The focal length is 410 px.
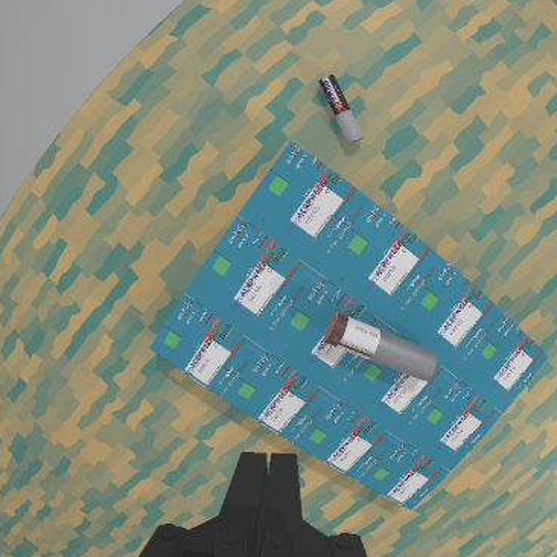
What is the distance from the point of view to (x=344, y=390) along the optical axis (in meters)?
0.241

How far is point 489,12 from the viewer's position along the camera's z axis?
222 millimetres

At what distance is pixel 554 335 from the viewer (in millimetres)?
257

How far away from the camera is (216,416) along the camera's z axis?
0.906 feet

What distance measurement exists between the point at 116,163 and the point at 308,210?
5.16 inches

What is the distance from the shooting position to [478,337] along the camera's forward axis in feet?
0.763

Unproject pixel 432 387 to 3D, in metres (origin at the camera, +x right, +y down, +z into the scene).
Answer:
(0.097, 0.067, 0.239)

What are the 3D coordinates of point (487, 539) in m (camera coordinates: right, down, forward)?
(0.194, 0.238, 0.290)

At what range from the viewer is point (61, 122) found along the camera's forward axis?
3.373 feet

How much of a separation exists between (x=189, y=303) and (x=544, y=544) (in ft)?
1.348

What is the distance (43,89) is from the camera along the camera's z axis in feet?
3.319

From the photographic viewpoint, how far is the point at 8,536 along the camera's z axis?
0.314m
